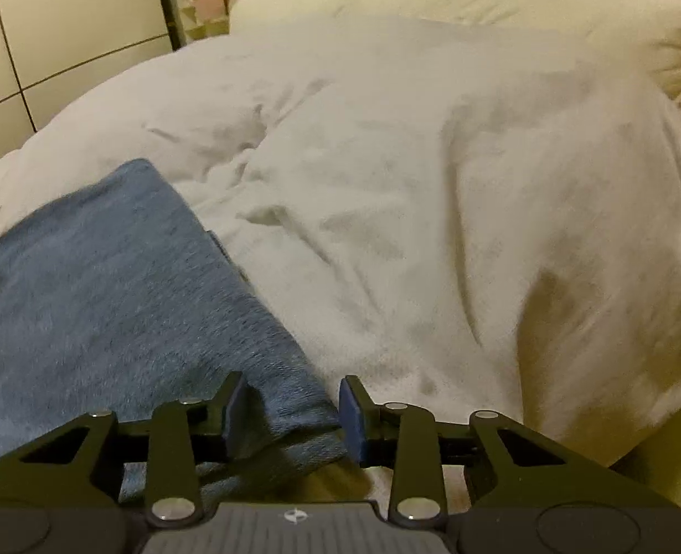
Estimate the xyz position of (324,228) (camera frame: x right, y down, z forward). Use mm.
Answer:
(-10, -31, 264)

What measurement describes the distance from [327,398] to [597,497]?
0.11 metres

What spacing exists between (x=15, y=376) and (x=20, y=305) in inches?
2.23

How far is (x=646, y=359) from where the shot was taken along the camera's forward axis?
24.6 cm

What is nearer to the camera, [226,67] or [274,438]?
[274,438]

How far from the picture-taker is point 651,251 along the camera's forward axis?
0.824 ft

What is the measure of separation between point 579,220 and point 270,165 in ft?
0.89

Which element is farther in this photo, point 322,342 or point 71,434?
point 322,342

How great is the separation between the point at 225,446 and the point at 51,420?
112mm

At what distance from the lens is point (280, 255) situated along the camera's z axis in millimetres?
263

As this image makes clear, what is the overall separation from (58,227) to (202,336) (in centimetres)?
17.3

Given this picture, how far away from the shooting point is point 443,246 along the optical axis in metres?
0.23

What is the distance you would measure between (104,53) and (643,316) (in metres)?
2.50

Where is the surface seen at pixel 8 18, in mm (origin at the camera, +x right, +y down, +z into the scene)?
(-1690, -1424, 1318)

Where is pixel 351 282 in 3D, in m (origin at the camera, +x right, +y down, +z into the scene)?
(0.006, 0.003, 0.231)

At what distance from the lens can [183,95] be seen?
0.55 meters

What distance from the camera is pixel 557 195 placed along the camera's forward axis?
0.24m

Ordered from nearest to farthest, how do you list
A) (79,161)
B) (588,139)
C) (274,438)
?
(274,438) < (588,139) < (79,161)

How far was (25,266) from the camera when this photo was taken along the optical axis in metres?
0.22

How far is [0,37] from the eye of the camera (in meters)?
1.34

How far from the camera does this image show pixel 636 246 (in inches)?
9.78

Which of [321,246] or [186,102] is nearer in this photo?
[321,246]

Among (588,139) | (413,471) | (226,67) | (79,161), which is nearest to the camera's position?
(413,471)
